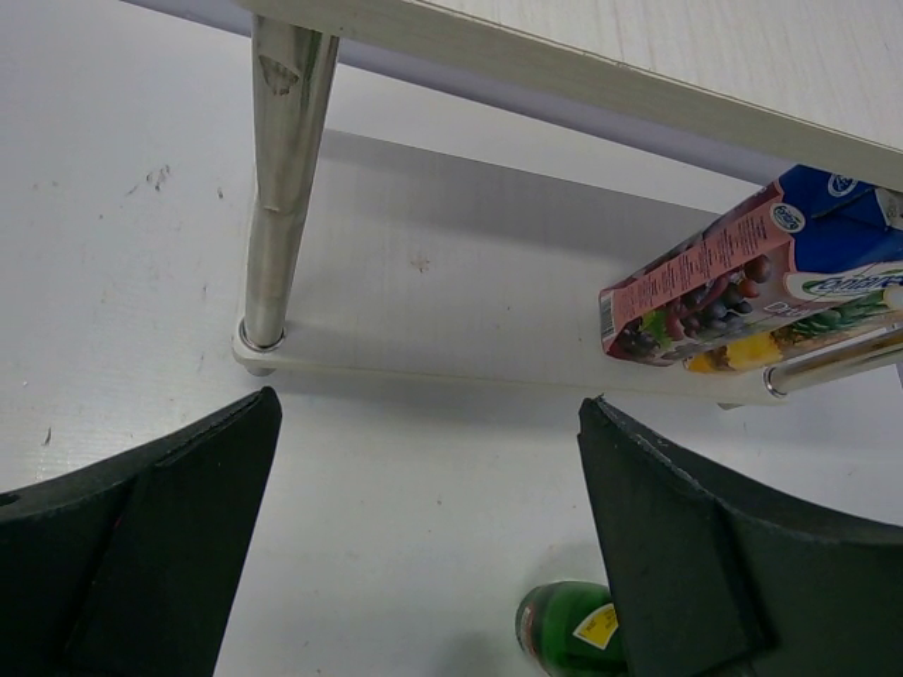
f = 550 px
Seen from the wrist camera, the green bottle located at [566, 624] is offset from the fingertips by 8.3cm right.
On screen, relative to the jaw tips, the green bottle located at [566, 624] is lower.
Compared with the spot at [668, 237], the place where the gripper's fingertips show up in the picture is lower.
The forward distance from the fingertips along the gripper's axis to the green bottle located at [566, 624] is 0.6cm.
